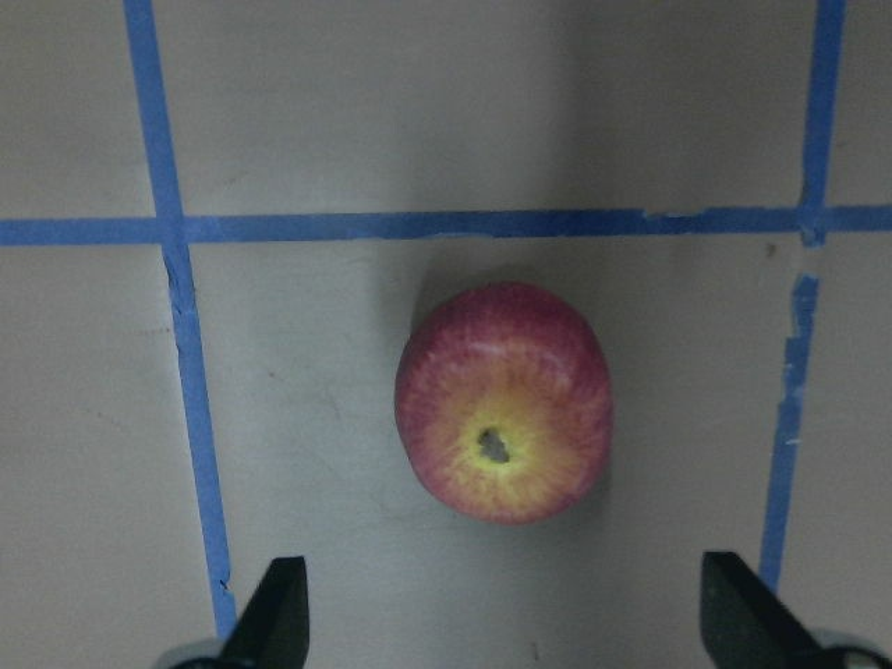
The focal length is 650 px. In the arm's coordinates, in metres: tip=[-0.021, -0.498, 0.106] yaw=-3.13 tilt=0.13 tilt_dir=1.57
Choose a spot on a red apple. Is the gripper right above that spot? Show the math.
Red apple: pixel (505, 402)
Spot straight below the gripper: (490, 488)
Offset right in the picture ≈ 0.004 m
Offset up in the picture ≈ 0.028 m
Picture right, in the arm's axes = (cos(yaw), sin(yaw)) = (cos(-3.13), sin(-3.13)) = (-1.000, -0.012)
Picture up, in the arm's axes = (-sin(yaw), cos(yaw)) = (0.012, -1.000)
Move = offset right × picture right + offset up × picture up = 0.004 × (-1.000, -0.012) + 0.028 × (0.012, -1.000) = (-0.004, -0.028) m
Target = tip + move = (-0.021, -0.498) + (-0.004, -0.028) = (-0.025, -0.526) m
Distance to move = √((-0.004)² + (-0.028)²) = 0.028 m
Lined up (within 0.02 m)? 0.028 ≥ 0.02, so no
